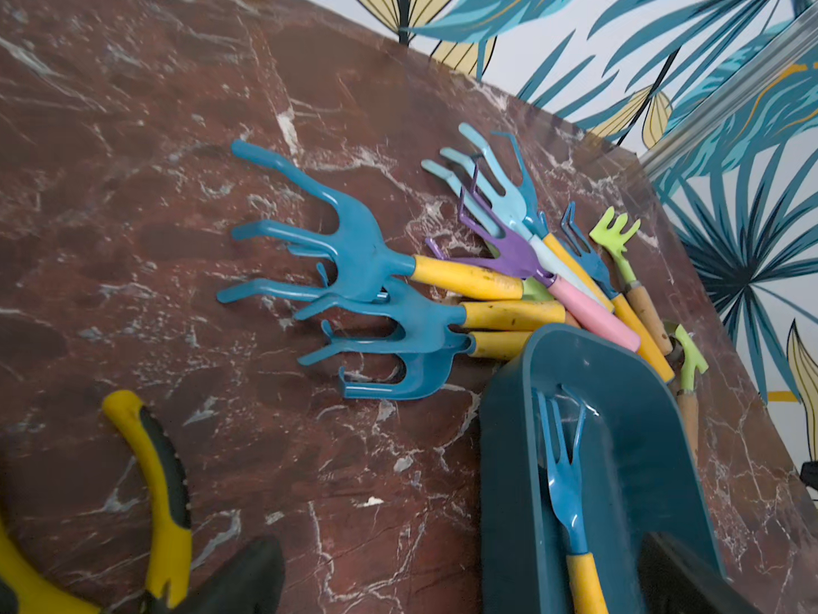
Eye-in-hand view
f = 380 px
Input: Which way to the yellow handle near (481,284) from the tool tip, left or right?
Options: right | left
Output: right
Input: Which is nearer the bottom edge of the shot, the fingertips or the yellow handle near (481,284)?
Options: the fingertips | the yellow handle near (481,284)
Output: the fingertips
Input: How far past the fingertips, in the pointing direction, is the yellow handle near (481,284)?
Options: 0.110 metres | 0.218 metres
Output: 0.218 metres
